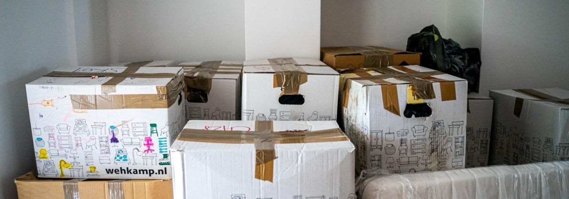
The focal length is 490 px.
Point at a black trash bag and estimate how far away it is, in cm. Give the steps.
Location: (446, 56)
Edges: (411, 35), (479, 75)
Apparent size = √((479 − 411)² + (75 − 35)²) = 79 px
Actual size ≈ 36.8 cm
Distance from the camera = focal length × actual size / apparent size = 490 × 36.8 / 79 = 228.3 cm
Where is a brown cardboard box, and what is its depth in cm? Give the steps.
Location: (367, 57)
Edges: (320, 56), (419, 57)
Apparent size = √((419 − 320)² + (57 − 56)²) = 99 px
Actual size ≈ 42.9 cm
Distance from the camera = focal length × actual size / apparent size = 490 × 42.9 / 99 = 212.3 cm
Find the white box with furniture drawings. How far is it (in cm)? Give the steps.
Location: (105, 121)
Edges: (31, 129), (183, 114)
Apparent size = √((183 − 31)² + (129 − 114)²) = 153 px
Actual size ≈ 49.2 cm
Distance from the camera = focal length × actual size / apparent size = 490 × 49.2 / 153 = 157.6 cm
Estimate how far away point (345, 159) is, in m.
1.386
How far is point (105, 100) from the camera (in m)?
1.563
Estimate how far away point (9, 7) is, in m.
1.640
